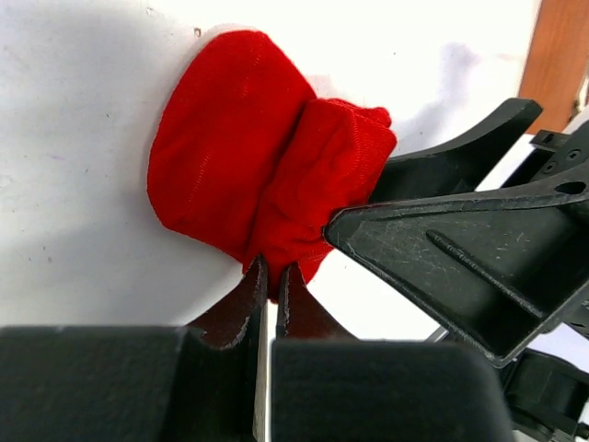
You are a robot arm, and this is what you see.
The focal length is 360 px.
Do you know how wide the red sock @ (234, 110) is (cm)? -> about 4.6 cm
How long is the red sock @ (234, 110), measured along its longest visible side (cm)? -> about 7.8 cm
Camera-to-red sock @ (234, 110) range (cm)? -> about 13.0 cm
